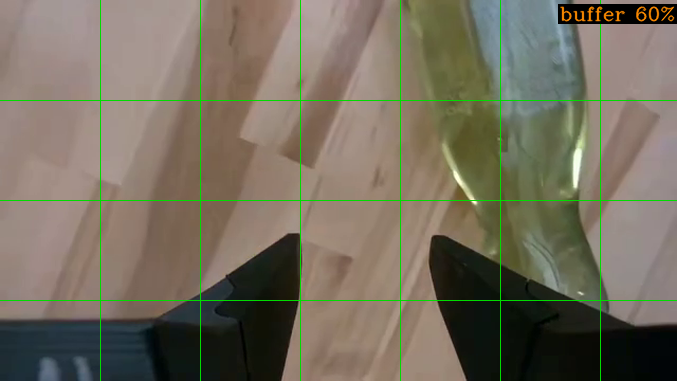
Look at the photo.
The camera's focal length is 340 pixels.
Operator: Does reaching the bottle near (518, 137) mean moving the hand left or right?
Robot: right
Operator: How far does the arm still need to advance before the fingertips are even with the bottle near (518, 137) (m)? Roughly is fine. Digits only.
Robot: 0.06
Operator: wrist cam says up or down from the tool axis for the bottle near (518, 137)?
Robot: up
